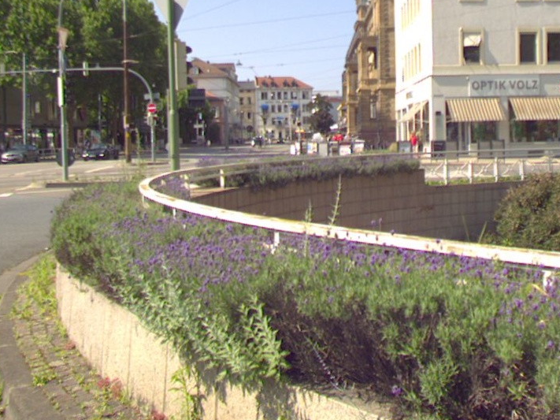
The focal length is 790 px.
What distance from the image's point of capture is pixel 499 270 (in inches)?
768

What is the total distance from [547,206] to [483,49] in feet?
82.1

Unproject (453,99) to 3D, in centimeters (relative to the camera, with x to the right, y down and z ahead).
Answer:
(977, -601, 4327)

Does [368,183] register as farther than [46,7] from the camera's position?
No

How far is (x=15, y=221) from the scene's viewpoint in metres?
15.5

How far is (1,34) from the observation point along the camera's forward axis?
7976cm

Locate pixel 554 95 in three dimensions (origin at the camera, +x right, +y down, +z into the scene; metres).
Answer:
(15.68, -6.31, 43.57)

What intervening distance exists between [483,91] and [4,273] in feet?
123

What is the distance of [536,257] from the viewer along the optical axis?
1953 centimetres

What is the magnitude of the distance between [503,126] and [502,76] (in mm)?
2756

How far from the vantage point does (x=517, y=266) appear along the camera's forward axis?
1995 centimetres

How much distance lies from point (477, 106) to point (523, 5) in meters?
6.27

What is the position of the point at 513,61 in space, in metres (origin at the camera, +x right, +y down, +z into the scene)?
(13.27, -8.18, 43.28)

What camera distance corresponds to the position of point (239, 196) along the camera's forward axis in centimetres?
1474

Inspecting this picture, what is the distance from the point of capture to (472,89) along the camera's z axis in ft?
142

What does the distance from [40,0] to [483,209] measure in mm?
67157

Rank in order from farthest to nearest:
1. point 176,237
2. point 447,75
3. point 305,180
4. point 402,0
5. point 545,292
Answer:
point 402,0 → point 447,75 → point 545,292 → point 305,180 → point 176,237

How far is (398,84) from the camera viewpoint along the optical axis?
59.8 meters

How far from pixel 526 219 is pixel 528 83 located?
25273 millimetres

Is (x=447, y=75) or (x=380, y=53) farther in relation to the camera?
(x=380, y=53)

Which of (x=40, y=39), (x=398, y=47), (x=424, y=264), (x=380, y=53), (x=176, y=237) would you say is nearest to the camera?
(x=176, y=237)

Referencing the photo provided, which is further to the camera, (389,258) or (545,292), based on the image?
(389,258)

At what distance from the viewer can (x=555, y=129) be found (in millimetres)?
44401
